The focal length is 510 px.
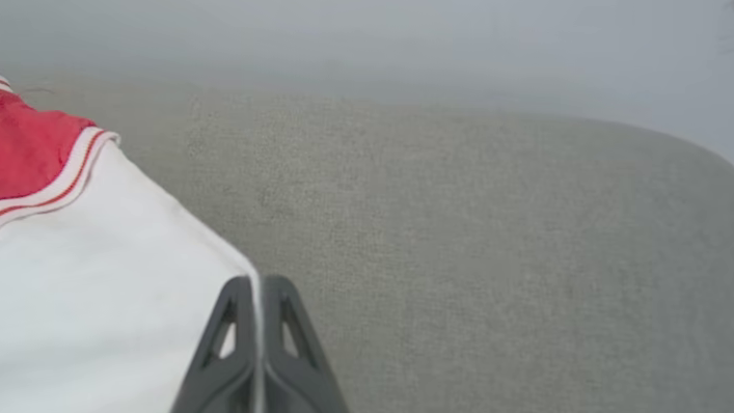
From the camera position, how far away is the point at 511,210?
0.34m

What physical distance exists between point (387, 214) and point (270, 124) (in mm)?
106

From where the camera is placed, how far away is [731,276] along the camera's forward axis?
0.35 m

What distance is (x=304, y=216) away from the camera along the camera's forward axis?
0.31 m

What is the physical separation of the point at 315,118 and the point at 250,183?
0.250 ft

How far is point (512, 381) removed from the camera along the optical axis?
0.27 m

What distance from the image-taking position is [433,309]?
0.940 feet

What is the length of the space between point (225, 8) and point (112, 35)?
13.1cm

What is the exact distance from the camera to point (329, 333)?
0.26 m

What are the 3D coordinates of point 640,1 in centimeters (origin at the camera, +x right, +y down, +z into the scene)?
(23.5, -17.9, 52.2)

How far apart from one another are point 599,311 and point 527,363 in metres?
0.06

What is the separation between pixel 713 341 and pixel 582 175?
12.4 cm

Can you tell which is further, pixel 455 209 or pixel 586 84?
pixel 586 84

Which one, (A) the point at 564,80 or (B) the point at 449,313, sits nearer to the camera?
(B) the point at 449,313

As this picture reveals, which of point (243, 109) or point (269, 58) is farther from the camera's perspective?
point (269, 58)

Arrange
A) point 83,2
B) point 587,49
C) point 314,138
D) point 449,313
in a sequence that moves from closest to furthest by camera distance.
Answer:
point 449,313 < point 314,138 < point 83,2 < point 587,49

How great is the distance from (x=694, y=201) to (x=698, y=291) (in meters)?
0.08

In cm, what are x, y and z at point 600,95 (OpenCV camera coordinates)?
(23.8, -11.3, 60.6)

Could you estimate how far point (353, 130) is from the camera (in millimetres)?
364

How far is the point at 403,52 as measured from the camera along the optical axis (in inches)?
21.92

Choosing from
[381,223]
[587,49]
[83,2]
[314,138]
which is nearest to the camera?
[381,223]

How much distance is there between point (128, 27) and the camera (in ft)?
1.68

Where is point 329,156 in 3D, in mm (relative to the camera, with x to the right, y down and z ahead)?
(-25, -33, 343)
